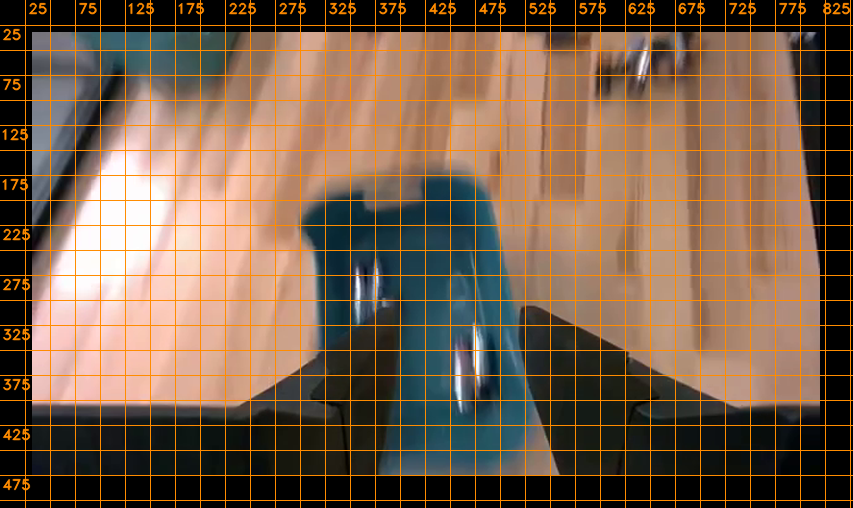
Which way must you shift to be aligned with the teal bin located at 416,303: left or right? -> left
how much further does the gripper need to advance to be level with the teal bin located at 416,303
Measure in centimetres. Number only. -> 20.8
